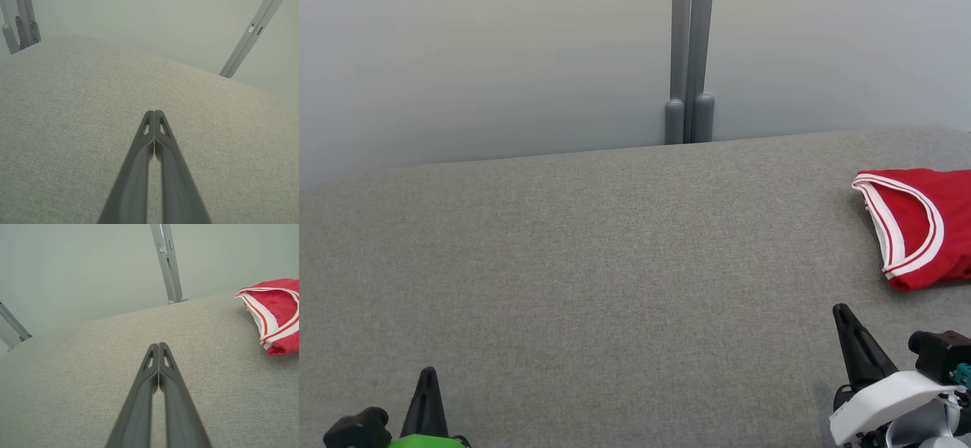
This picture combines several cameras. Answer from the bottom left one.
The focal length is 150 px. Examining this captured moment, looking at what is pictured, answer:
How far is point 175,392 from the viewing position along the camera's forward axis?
6.8 cm

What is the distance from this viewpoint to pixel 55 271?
0.760m

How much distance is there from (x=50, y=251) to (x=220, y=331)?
2.702ft

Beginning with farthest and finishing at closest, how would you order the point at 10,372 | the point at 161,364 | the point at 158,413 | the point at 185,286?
the point at 185,286, the point at 10,372, the point at 158,413, the point at 161,364

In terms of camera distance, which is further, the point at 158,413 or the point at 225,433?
the point at 158,413

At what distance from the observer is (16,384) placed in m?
0.358

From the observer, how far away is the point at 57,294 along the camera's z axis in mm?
838

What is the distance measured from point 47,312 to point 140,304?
0.578 meters

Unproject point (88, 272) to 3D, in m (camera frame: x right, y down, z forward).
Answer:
(-0.299, -0.312, 0.750)

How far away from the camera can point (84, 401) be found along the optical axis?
259 millimetres

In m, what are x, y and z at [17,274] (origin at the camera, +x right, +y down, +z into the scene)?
(-0.692, -0.322, 0.784)

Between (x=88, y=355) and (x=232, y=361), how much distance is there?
297mm

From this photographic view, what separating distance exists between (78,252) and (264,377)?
0.821m

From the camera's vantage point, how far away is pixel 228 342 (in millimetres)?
266

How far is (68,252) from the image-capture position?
0.698m

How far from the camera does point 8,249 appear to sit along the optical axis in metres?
0.709

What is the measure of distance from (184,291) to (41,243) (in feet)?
2.296

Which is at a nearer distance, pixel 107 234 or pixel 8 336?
pixel 107 234

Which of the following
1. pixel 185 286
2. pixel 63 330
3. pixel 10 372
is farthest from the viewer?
pixel 185 286

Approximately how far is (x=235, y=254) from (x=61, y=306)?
3.055ft

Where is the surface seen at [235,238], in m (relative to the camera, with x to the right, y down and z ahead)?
(0.353, -0.399, 0.600)

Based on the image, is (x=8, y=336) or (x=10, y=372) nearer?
(x=10, y=372)

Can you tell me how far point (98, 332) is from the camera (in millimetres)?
444
